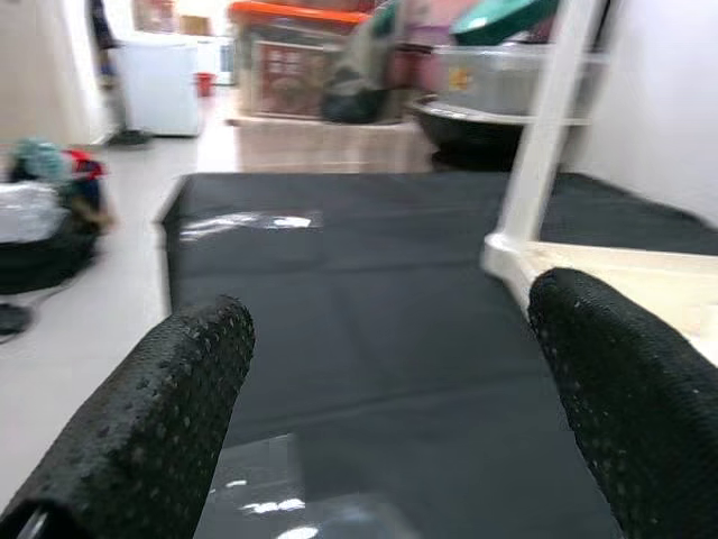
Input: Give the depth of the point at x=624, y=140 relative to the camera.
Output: 35.3 inches
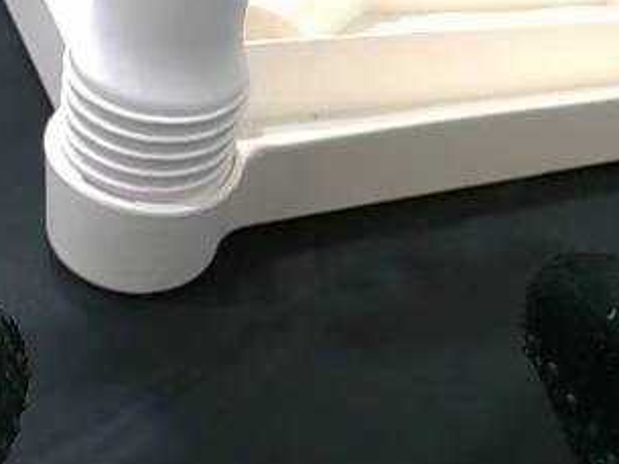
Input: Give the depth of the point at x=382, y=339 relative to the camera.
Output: 9.2 inches
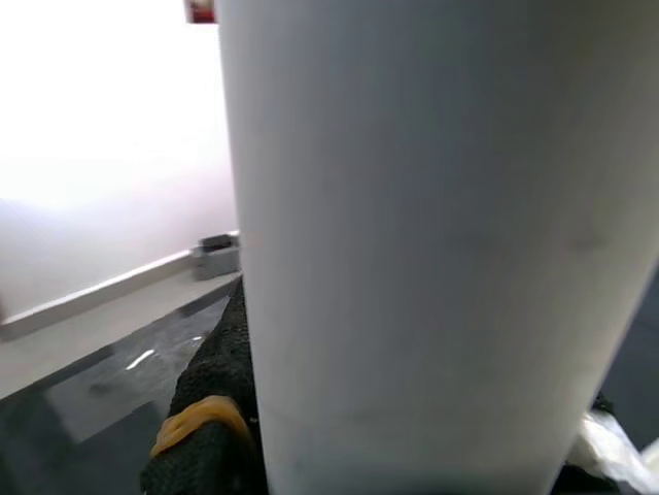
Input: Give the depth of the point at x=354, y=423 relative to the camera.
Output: 2.4 inches
